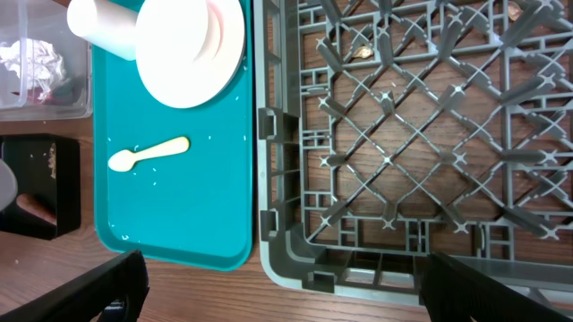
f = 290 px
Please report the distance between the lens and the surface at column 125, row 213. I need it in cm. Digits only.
47.8
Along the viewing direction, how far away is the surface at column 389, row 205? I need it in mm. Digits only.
301
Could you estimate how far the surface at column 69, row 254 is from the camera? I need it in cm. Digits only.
54.6
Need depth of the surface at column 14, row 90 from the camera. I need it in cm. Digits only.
52.2
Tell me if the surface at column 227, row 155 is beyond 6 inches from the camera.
Yes.
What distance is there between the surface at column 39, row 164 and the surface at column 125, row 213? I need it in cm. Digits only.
24.6
